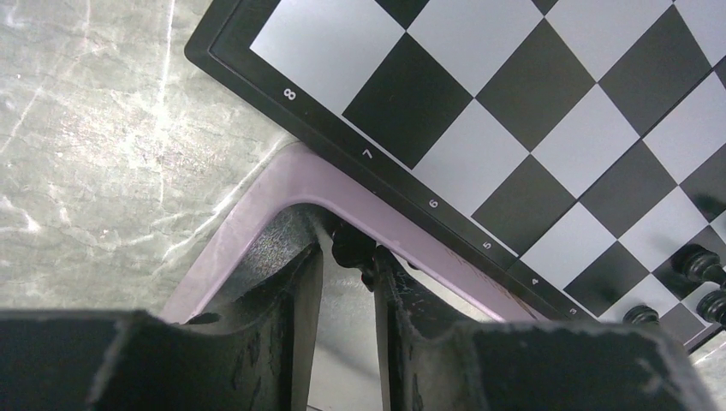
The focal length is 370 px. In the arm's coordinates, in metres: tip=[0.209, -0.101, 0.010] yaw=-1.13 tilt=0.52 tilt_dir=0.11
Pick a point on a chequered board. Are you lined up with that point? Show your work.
Chequered board: pixel (543, 103)
Going straight down, the gripper lands at: (346, 251)
Offset right in the image ≈ 0.068 m
Offset up in the image ≈ 0.059 m
Image right, in the arm's axes = (cos(yaw), sin(yaw)) = (cos(-1.13), sin(-1.13)) = (0.427, -0.904)
Image up, in the arm's axes = (-sin(yaw), cos(yaw)) = (0.904, 0.427)
Move = offset right × image right + offset up × image up = 0.068 × (0.427, -0.904) + 0.059 × (0.904, 0.427) = (0.082, -0.036) m
New position = tip + move = (0.209, -0.101) + (0.082, -0.036) = (0.291, -0.137) m
Length of the move = √(0.082² + (-0.036)²) = 0.090 m
Lined up (within 0.02 m)? 0.090 ≥ 0.02, so no
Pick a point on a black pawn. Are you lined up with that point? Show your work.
Black pawn: pixel (641, 314)
Going straight down, the gripper lands at: (346, 251)
Offset right in the image ≈ 0.141 m
Offset up in the image ≈ -0.039 m
Image right, in the arm's axes = (cos(yaw), sin(yaw)) = (cos(-1.13), sin(-1.13)) = (0.427, -0.904)
Image up, in the arm's axes = (-sin(yaw), cos(yaw)) = (0.904, 0.427)
Move = offset right × image right + offset up × image up = 0.141 × (0.427, -0.904) + (-0.039) × (0.904, 0.427) = (0.025, -0.144) m
New position = tip + move = (0.209, -0.101) + (0.025, -0.144) = (0.234, -0.245) m
Length of the move = √(0.025² + (-0.144)²) = 0.146 m
Lined up (within 0.02 m)? 0.146 ≥ 0.02, so no
